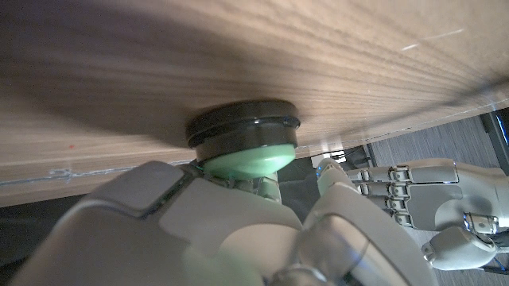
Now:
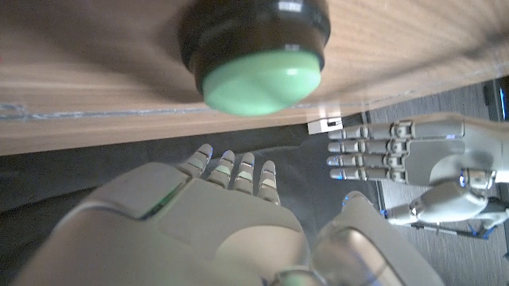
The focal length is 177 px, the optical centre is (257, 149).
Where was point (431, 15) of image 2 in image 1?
[407, 90]
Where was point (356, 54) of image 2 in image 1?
[350, 114]
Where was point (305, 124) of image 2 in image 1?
[309, 157]
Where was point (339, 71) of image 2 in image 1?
[337, 125]
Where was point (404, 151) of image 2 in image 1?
[405, 195]
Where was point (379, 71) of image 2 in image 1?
[373, 120]
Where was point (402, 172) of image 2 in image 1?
[407, 216]
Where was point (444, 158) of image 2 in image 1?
[445, 202]
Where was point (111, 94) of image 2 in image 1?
[142, 156]
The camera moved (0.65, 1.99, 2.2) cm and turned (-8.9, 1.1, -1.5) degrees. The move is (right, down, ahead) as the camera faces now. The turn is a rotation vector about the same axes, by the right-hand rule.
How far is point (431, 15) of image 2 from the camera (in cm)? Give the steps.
Same point in image 1: (407, 90)
Lens distortion: small, but non-square pixels can throw off triangulation
Depth by eye: about 12.1 cm
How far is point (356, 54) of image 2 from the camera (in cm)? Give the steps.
Same point in image 1: (350, 114)
Lens distortion: small, but non-square pixels can throw off triangulation
Depth by eye: about 16.2 cm
